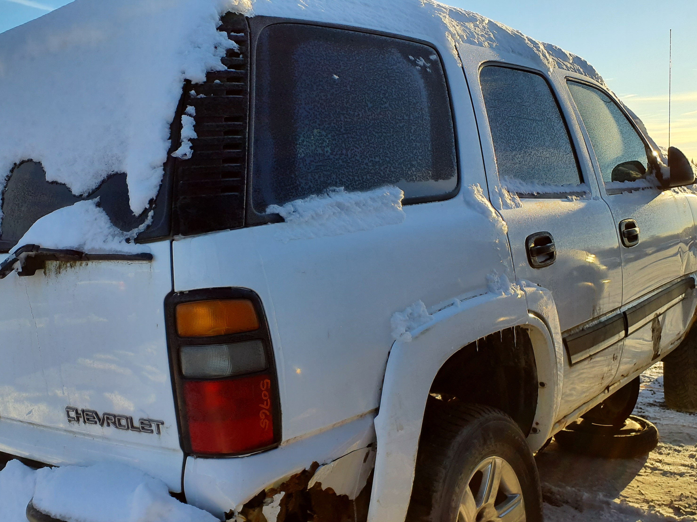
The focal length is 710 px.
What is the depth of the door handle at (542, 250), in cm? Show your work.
Edge pixels: (540, 232), (540, 267)
Actual size ≈ 11.4 cm
Size in the image = 267 - 232 = 35 px
Distance = focal length × actual size / size in the image = 710 × 11.4 / 35 = 231.3 cm
